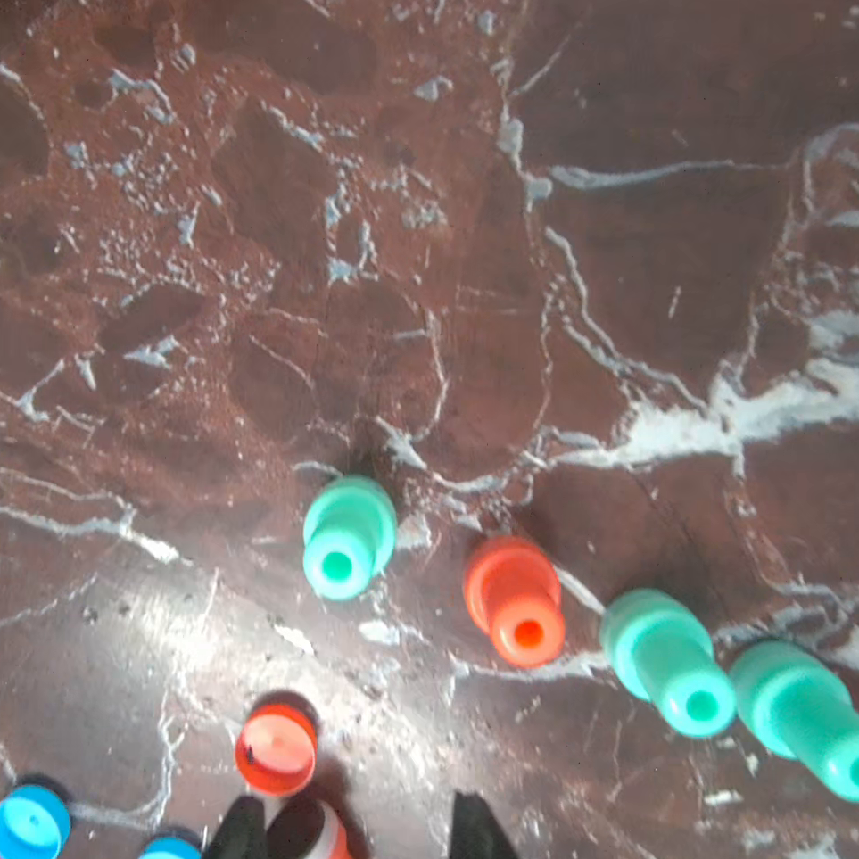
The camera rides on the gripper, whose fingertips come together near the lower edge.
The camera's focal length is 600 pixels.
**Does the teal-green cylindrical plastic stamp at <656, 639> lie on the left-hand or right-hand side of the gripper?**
To grasp the teal-green cylindrical plastic stamp at <656, 639>, the jaws have to slide right.

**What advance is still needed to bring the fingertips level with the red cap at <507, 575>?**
The remaining forward travel before the fingers are even with the red cap at <507, 575> is 6.9 cm.

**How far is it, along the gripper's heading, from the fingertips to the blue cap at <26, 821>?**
Depth-wise, along the approach, the blue cap at <26, 821> lies in front of the fingers by 7.8 cm.

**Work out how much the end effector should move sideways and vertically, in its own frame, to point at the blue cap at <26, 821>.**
The sideways and vertical offset from the gripper's axis to the blue cap at <26, 821> is 11.8 cm to the left and 10.9 cm down.

